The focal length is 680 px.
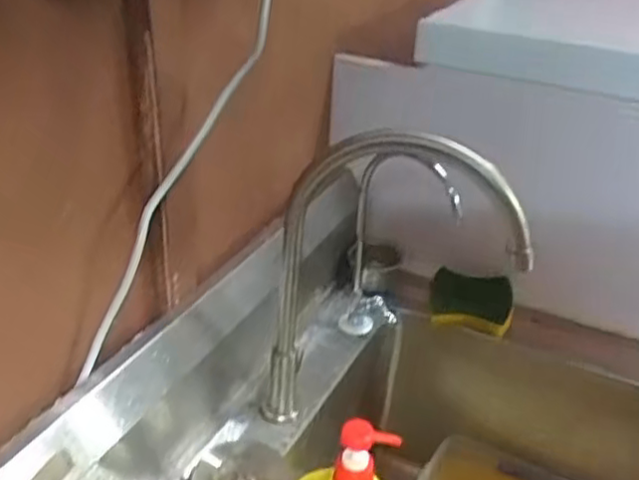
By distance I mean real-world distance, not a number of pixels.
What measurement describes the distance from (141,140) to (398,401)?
51.5 centimetres

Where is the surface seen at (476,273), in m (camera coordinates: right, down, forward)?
(0.205, 0.044, 0.886)

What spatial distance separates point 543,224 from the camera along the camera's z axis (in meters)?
0.84

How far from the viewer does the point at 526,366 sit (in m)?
0.81

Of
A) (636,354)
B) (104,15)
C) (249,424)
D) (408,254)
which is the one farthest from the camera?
(408,254)

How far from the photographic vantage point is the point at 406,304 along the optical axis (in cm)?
87.4

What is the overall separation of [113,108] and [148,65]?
44 millimetres

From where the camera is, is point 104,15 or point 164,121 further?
point 164,121

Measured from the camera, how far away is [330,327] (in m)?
0.84

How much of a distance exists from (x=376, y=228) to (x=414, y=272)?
100mm

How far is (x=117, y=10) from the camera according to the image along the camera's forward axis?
501 mm

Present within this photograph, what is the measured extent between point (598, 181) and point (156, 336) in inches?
23.66

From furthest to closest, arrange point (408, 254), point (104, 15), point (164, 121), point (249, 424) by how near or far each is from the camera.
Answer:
1. point (408, 254)
2. point (249, 424)
3. point (164, 121)
4. point (104, 15)

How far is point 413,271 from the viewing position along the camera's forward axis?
951 mm

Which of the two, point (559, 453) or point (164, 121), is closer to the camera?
point (164, 121)

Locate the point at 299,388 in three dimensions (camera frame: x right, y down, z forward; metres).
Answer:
(-0.022, 0.158, 0.718)

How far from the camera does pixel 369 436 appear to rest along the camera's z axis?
2.014 feet

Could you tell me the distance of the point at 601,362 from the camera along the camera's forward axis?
2.611 ft

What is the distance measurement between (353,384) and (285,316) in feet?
0.92

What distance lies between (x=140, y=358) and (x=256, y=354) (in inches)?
9.10

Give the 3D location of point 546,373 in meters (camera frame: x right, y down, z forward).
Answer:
(0.270, 0.159, 0.802)

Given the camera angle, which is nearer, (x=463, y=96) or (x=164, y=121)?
(x=164, y=121)

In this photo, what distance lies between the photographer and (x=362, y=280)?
87.7cm
